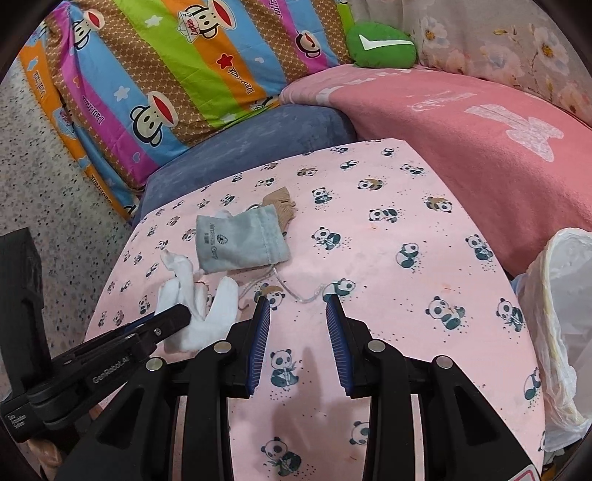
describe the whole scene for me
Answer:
A black two-finger gripper reaches over a panda-print tabletop holding a small grey pouch, a crumpled white item and a brown scrap. Behind it are a bright striped monkey-print fabric, a blue padded seat and a pink cover with a green cushion on it. A bin with a white liner stands at the right.
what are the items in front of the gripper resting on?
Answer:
They're on a table with a pale pink panda-print cover.
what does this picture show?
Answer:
A gripper's view of a few small soft items on a patterned table, with colorful fabrics and cushions behind.
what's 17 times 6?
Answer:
It's 102
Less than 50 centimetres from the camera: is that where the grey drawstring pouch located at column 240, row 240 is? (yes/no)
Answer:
yes
